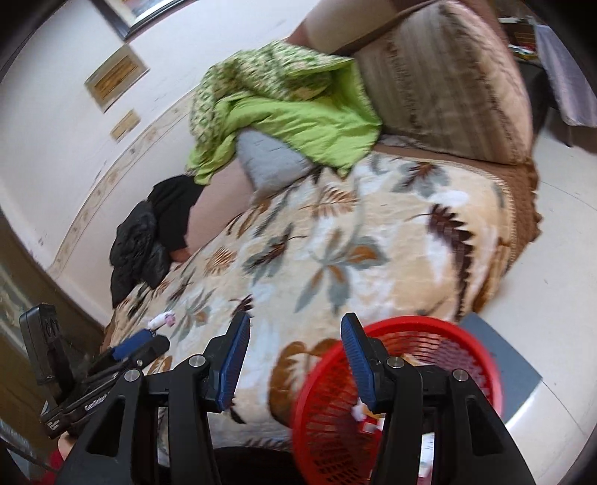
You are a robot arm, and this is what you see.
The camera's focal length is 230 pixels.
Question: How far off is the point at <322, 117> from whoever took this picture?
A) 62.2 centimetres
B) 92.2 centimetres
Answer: A

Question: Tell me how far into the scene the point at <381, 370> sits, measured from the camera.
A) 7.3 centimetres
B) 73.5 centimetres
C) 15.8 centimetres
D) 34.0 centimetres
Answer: A

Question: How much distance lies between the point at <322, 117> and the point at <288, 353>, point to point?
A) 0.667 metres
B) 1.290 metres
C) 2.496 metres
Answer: A

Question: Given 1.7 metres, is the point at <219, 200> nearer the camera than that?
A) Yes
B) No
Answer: A

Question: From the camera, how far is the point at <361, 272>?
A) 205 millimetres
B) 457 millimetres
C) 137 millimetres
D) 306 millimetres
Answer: D

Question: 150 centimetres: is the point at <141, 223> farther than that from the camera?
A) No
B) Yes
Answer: A

